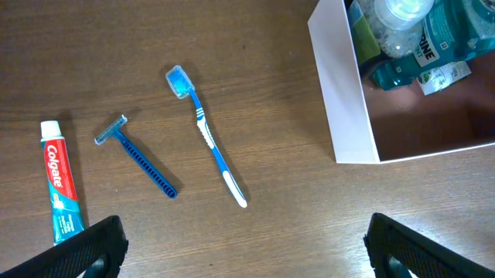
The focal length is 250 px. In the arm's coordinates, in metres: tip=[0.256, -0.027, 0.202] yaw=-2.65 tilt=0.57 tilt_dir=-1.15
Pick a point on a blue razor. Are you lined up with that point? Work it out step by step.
Blue razor: pixel (112, 131)
Where the gripper would land: (239, 186)
Offset right in the image ≈ -0.151 m
Offset up in the image ≈ 0.064 m
Image right, in the arm's axes = (cos(yaw), sin(yaw)) = (cos(-2.65), sin(-2.65)) = (-0.882, -0.472)
Image up, in the arm's axes = (-sin(yaw), cos(yaw)) = (0.472, -0.882)
Move = offset right * image right + offset up * image up = -0.151 * (-0.882, -0.472) + 0.064 * (0.472, -0.882) = (0.163, 0.015) m
New position = tip + move = (0.256, -0.027) + (0.163, 0.015) = (0.419, -0.012) m
Length of the move = sqrt(0.163^2 + 0.015^2) = 0.164 m
Lined up (within 0.02 m)? 0.164 >= 0.02, so no
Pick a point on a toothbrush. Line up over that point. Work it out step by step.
Toothbrush: pixel (179, 81)
Where the gripper would land: (239, 186)
Offset right in the image ≈ -0.073 m
Offset up in the image ≈ 0.126 m
Image right, in the arm's axes = (cos(yaw), sin(yaw)) = (cos(-2.65), sin(-2.65)) = (-0.882, -0.472)
Image up, in the arm's axes = (-sin(yaw), cos(yaw)) = (0.472, -0.882)
Move = offset right * image right + offset up * image up = -0.073 * (-0.882, -0.472) + 0.126 * (0.472, -0.882) = (0.124, -0.077) m
New position = tip + move = (0.256, -0.027) + (0.124, -0.077) = (0.380, -0.104) m
Length of the move = sqrt(0.124^2 + (-0.077)^2) = 0.146 m
Already lined up (within 0.02 m)? 0.146 >= 0.02, so no
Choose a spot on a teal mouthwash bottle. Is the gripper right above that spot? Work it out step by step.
Teal mouthwash bottle: pixel (458, 38)
Where the gripper would land: (239, 186)
Offset right in the image ≈ 0.180 m
Offset up in the image ≈ 0.131 m
Image right, in the arm's axes = (cos(yaw), sin(yaw)) = (cos(-2.65), sin(-2.65)) = (-0.882, -0.472)
Image up, in the arm's axes = (-sin(yaw), cos(yaw)) = (0.472, -0.882)
Move = offset right * image right + offset up * image up = 0.180 * (-0.882, -0.472) + 0.131 * (0.472, -0.882) = (-0.097, -0.201) m
New position = tip + move = (0.256, -0.027) + (-0.097, -0.201) = (0.159, -0.228) m
Length of the move = sqrt((-0.097)^2 + (-0.201)^2) = 0.223 m
Lined up (within 0.02 m)? 0.223 >= 0.02, so no
